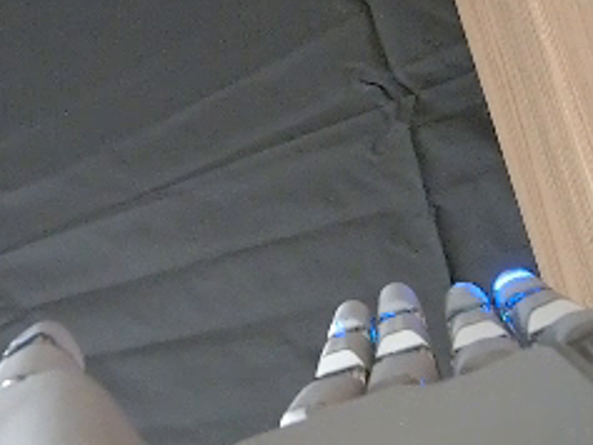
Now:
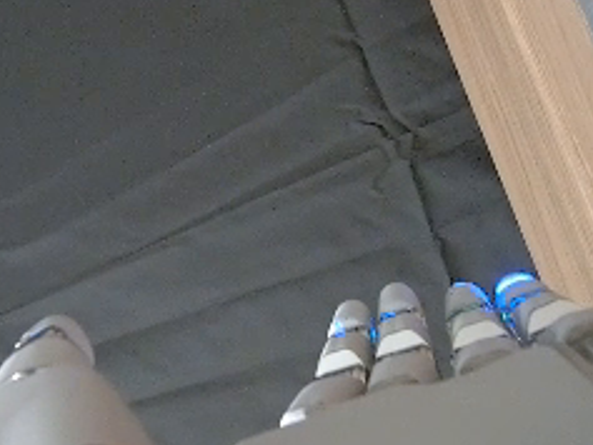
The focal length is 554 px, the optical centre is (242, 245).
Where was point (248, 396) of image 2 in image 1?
[234, 354]
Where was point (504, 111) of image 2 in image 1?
[506, 66]
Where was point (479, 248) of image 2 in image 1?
[474, 218]
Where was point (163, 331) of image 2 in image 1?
[151, 283]
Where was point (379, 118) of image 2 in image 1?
[381, 79]
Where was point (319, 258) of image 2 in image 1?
[311, 219]
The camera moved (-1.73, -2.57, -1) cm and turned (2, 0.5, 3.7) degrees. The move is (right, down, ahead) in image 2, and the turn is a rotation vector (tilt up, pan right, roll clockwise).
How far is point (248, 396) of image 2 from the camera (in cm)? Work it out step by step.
Match in image 1: (234, 354)
Lens distortion: small, but non-square pixels can throw off triangulation
Depth ~ 71.0 cm
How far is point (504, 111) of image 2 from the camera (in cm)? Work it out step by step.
Match in image 1: (506, 66)
Lens distortion: small, but non-square pixels can throw off triangulation
Depth ~ 44.5 cm
